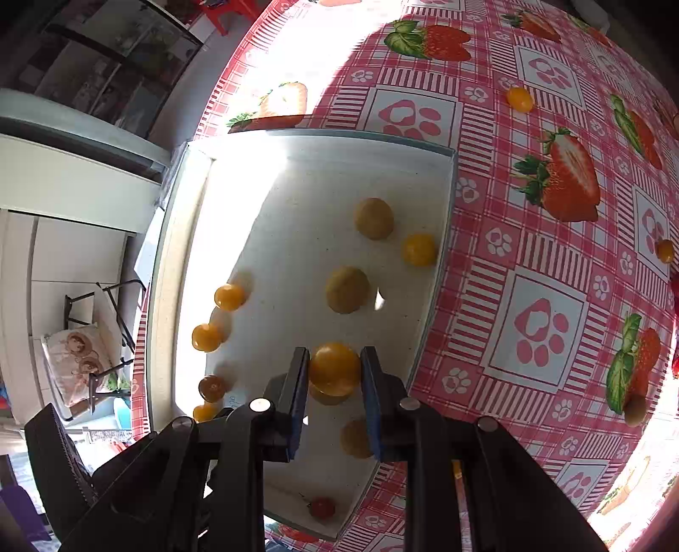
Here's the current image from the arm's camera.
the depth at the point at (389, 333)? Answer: Depth: 6.2 inches.
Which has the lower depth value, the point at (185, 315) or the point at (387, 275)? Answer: Closer: the point at (387, 275)
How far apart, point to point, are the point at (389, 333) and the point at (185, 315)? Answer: About 6.8 inches, straight-line.
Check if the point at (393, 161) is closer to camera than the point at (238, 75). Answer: Yes
